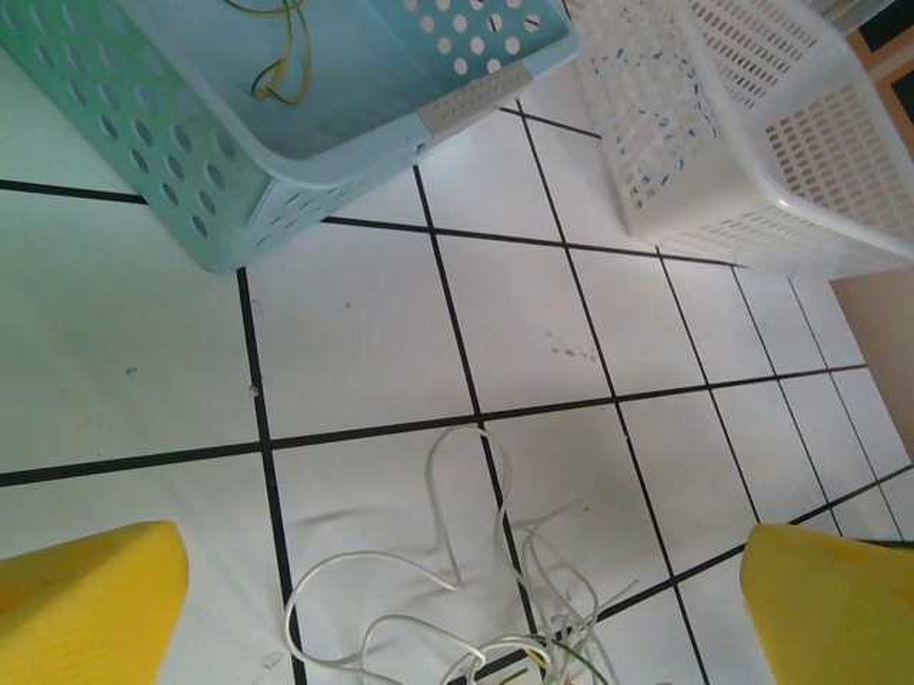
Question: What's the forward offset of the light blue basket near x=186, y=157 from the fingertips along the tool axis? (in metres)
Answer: It's 0.114 m.

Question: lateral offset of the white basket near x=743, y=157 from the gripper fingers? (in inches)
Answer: It comes to 5.7 in right.

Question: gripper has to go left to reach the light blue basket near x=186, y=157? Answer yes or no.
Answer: Yes

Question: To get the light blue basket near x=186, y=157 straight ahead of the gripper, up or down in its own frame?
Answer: It's up.

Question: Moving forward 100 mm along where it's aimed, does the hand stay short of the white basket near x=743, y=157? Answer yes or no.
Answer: Yes

